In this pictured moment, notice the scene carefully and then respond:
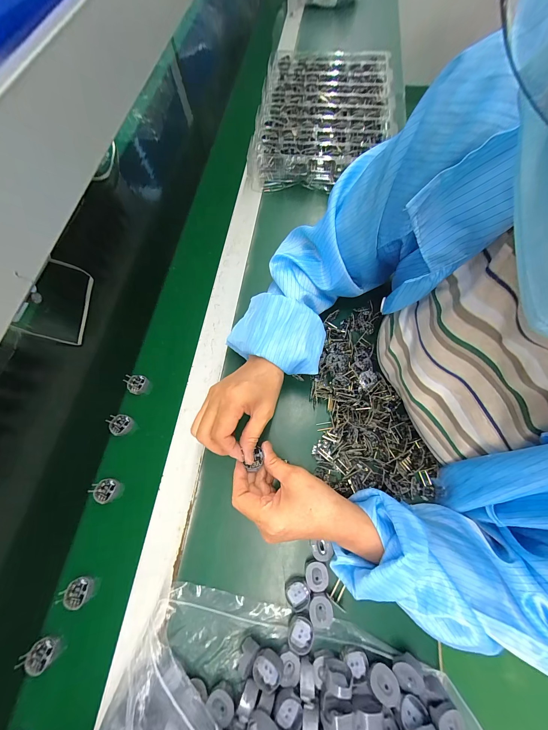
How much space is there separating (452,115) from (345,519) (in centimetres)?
34.2

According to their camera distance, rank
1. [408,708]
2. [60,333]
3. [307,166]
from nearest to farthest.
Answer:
[408,708]
[307,166]
[60,333]

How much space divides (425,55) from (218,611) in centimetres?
111.9

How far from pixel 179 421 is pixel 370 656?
1.123 feet

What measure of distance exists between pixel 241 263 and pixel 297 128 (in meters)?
0.310

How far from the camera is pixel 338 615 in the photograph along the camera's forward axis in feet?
0.955

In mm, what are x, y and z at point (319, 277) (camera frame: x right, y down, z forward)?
(64, -123, 368)

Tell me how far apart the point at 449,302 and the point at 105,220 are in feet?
2.500

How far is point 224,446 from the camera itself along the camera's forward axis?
27.8 cm

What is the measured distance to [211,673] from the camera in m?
0.277

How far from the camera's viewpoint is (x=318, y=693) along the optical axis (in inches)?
10.22

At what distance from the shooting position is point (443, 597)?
245mm

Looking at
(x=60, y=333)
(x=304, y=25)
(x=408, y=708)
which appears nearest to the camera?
(x=408, y=708)

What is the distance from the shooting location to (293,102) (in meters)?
0.558

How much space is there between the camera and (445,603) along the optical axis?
24.4cm

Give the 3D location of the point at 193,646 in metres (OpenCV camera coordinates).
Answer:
(-0.087, 0.305, 0.285)

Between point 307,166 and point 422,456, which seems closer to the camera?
point 422,456

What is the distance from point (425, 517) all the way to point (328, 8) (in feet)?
4.351

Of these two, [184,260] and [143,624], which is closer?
[143,624]

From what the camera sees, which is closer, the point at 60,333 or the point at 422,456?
the point at 422,456

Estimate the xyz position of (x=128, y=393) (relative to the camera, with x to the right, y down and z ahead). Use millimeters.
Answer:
(-221, 43, 402)

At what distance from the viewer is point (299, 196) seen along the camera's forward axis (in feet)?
1.773

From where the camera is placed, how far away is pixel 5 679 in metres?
0.360
